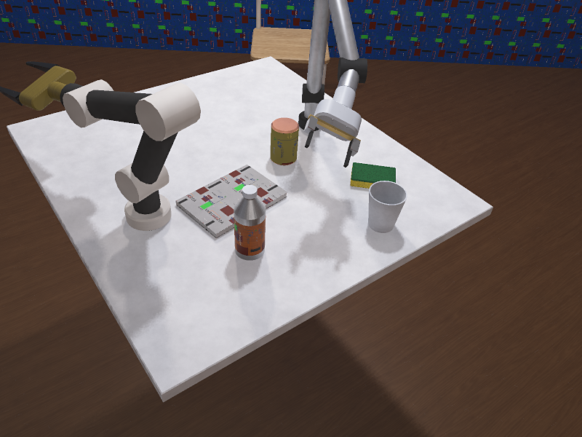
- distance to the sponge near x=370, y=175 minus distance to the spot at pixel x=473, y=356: -2.1 ft
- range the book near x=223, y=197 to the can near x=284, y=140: 0.7 ft
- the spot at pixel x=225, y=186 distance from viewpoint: 4.3 ft
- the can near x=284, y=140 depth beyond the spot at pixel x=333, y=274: 0.7 ft
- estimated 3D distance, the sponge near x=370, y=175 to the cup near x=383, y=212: 0.7 ft
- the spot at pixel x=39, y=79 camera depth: 4.0 ft
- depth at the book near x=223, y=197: 4.1 ft
